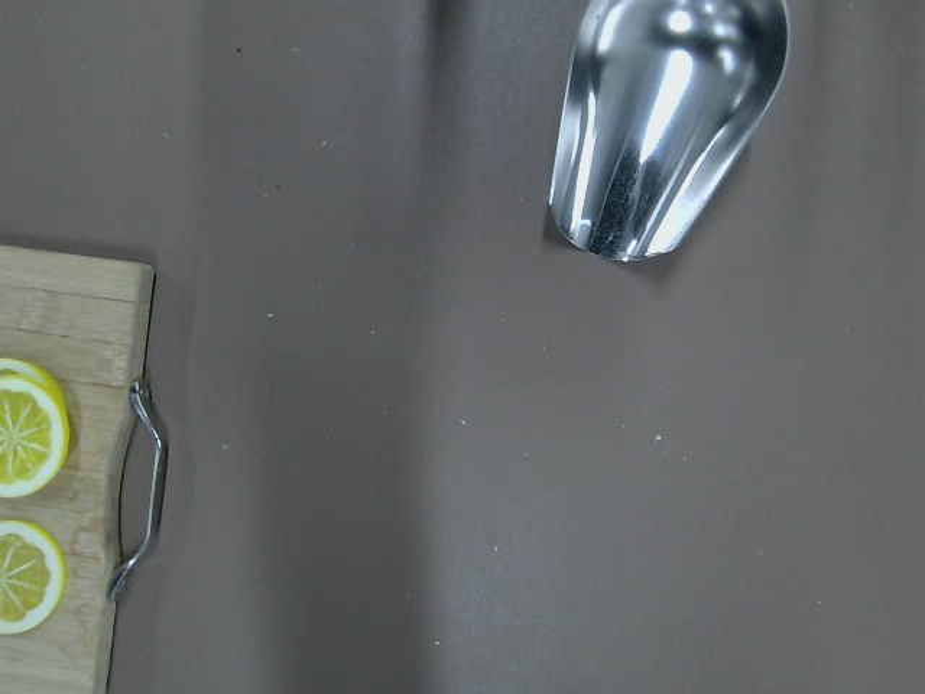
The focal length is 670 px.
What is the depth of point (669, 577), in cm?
35.5
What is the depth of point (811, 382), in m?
0.351
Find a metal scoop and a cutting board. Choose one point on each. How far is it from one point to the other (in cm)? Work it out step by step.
Metal scoop: pixel (664, 129), depth ~ 32.9 cm
Cutting board: pixel (72, 320), depth ~ 34.5 cm
Difference across the image ~ 31.5 cm
Depth difference = 34.5 - 32.9 = 1.6 cm
Total distance = sqrt(difference across the image**2 + depth difference**2) = sqrt(31.5**2 + 1.6**2) = 31.5 cm
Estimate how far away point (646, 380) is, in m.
0.354
